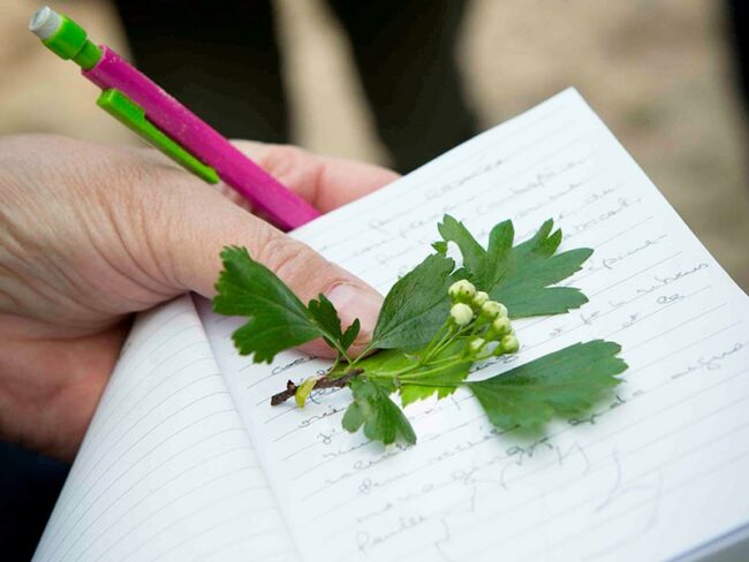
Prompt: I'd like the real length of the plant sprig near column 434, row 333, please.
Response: 3.8 inches

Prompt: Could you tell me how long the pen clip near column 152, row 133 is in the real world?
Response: 1.6 inches

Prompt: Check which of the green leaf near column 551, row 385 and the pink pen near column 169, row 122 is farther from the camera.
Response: the pink pen

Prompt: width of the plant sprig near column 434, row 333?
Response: 2.1 inches

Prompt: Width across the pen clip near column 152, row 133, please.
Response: 0.2 inches

